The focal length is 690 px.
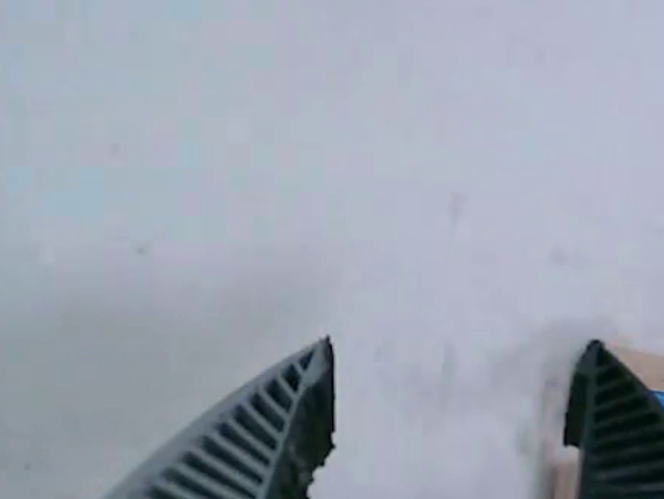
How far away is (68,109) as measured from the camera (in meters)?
0.205

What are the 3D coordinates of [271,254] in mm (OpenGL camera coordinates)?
(-17, -2, -196)

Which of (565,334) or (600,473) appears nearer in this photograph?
(600,473)

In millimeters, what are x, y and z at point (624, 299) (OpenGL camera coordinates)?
(85, -14, -197)

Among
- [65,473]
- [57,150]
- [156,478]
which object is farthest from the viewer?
[57,150]

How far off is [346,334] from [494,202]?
5.9 centimetres

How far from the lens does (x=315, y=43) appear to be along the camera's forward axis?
0.215 m

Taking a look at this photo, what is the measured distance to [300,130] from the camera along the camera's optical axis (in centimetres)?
20.6

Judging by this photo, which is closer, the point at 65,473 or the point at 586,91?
the point at 65,473

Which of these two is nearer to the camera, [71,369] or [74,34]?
[71,369]

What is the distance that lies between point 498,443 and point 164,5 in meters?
0.162

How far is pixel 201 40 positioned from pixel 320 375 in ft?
0.438

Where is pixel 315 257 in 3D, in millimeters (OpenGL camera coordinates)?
(-5, -2, -196)

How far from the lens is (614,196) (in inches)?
8.09

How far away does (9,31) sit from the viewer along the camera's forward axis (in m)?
0.210

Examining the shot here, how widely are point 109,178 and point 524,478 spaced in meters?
0.141

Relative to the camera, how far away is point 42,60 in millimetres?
208

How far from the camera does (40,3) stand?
213mm

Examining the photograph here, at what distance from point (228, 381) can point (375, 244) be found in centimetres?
5.5

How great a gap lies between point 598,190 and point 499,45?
5.6cm

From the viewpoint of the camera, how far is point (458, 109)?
0.211 m

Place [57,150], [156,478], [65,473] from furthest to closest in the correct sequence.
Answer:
[57,150] → [65,473] → [156,478]

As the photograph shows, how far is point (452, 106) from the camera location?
211 millimetres
